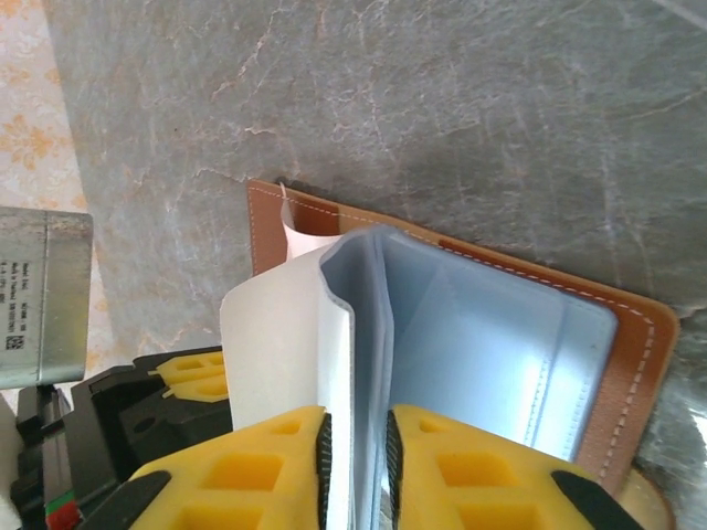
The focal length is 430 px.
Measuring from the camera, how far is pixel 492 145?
0.110 meters

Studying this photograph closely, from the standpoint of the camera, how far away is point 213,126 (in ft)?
0.706

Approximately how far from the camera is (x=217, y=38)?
0.194 metres

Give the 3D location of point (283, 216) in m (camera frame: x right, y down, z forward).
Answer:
(-0.030, -0.018, 0.174)

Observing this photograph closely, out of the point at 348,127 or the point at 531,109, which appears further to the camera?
the point at 348,127

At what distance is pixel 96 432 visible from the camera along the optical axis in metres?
0.116

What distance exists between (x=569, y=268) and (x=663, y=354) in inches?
1.02

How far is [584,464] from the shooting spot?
10.4 cm

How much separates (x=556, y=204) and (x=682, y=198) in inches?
0.96

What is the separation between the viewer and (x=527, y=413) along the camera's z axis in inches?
4.40

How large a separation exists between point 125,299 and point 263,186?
32.2 cm

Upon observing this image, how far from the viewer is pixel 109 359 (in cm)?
56.1

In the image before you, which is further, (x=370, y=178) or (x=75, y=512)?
(x=370, y=178)

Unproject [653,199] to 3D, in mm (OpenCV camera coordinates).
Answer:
(60, -13, 87)

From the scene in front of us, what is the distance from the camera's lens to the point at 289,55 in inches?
6.27

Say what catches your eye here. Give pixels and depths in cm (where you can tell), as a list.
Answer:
- flat pocket page (497, 343): 11.5 cm
- upright blue-grey pocket leaves (365, 332)

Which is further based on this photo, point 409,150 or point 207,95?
point 207,95

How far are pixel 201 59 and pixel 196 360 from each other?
14.4cm
